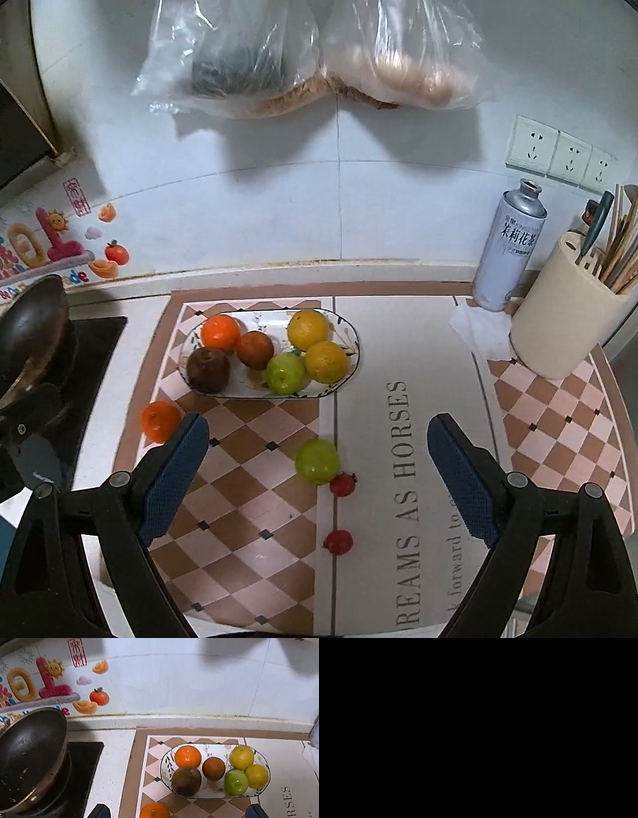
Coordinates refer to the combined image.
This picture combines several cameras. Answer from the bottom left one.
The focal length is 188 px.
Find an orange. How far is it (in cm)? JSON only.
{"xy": [155, 816], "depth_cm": 35.7}
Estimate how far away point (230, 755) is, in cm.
46.4
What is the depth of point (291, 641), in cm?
34.1
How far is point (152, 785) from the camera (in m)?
0.452
